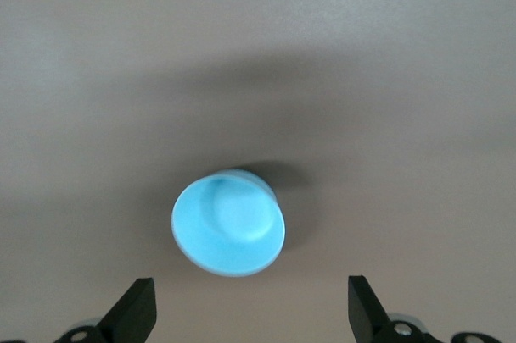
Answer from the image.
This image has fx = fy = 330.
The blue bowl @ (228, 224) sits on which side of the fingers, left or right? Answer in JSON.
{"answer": "left"}
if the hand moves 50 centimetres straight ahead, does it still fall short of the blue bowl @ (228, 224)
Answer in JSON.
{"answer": false}
